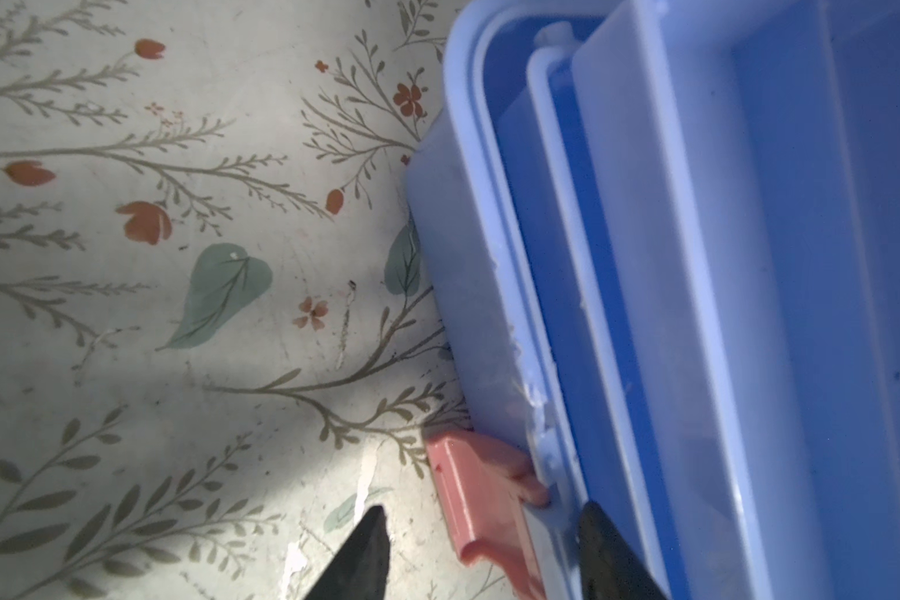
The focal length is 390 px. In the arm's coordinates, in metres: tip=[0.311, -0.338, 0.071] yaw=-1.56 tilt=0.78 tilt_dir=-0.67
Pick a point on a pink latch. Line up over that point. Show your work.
Pink latch: at (485, 482)
Where the gripper would land: (392, 471)
Error right in the image ≈ 0.020 m
Error up in the image ≈ 0.001 m
Image right, in the arm's axes = (cos(yaw), sin(yaw)) = (cos(-1.56), sin(-1.56)) = (0.011, -1.000)
Image up, in the arm's axes = (-sin(yaw), cos(yaw)) = (1.000, 0.011)
Move = error right · image right + error up · image up = 0.020 · (0.011, -1.000) + 0.001 · (1.000, 0.011) = (0.001, -0.020) m
New position = tip + move = (0.311, -0.338) + (0.001, -0.020) = (0.312, -0.358) m
Length of the move = √(0.001² + (-0.020)²) = 0.02002 m
Lined up before the move (within 0.02 m)? 0.02002 ≥ 0.02, so no
